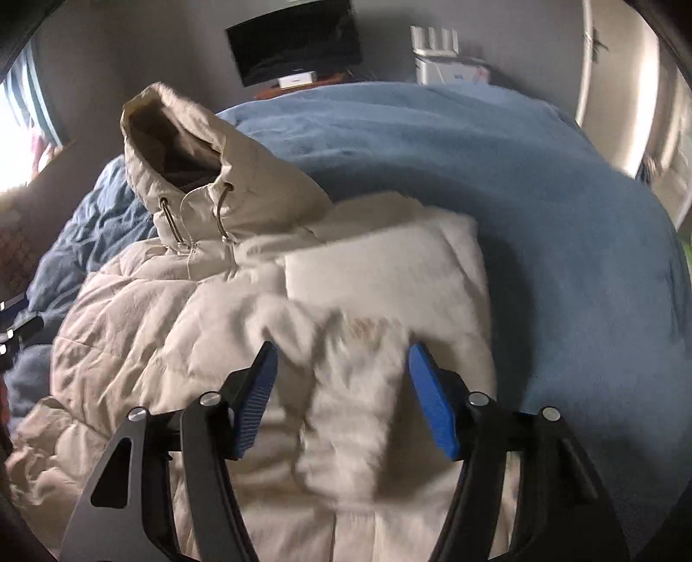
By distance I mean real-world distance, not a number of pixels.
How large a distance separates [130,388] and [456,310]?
265 millimetres

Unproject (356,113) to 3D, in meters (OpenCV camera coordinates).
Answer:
(0.022, -0.318, 0.435)

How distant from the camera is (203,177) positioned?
11.67 inches

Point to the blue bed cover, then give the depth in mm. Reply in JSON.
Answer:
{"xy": [476, 173], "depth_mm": 305}

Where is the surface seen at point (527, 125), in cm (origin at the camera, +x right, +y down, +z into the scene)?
(34.8, -29.8, 35.7)

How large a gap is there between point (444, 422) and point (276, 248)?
0.780ft

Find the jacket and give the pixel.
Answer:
(152,337)

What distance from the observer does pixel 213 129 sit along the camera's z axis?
202 millimetres

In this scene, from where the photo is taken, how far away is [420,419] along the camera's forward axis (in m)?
0.137

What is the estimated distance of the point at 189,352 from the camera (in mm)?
163

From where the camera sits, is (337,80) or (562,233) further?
(337,80)

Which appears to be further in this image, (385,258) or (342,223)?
(342,223)

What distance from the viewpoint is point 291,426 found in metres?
0.134

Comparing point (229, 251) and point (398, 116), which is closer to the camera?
point (229, 251)

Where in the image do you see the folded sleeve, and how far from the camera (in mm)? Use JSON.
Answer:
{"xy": [381, 277], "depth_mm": 200}

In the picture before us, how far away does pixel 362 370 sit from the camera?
149 mm

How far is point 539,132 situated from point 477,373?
19.07 inches

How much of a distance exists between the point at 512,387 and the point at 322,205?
0.853ft

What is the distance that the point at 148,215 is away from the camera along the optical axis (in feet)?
1.345

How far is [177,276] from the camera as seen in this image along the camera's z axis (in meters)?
0.284
